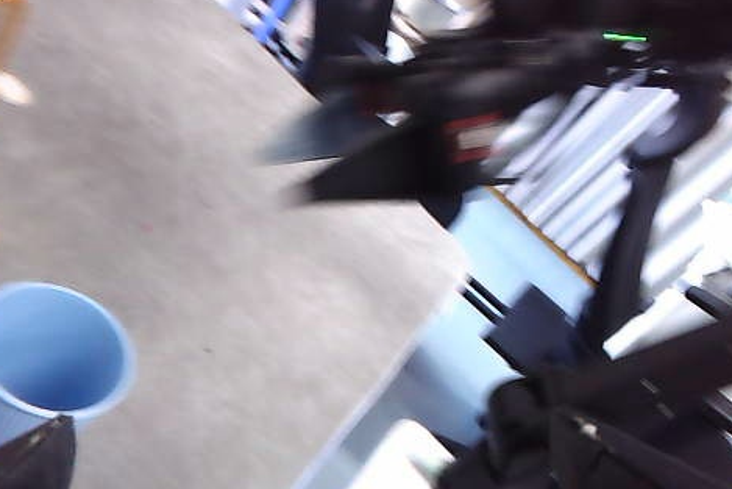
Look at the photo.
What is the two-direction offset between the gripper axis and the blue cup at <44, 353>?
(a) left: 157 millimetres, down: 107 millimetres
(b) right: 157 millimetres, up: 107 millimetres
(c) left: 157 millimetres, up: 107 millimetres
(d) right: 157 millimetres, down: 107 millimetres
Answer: (a)
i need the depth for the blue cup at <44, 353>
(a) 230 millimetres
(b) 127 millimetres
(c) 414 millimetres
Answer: (c)
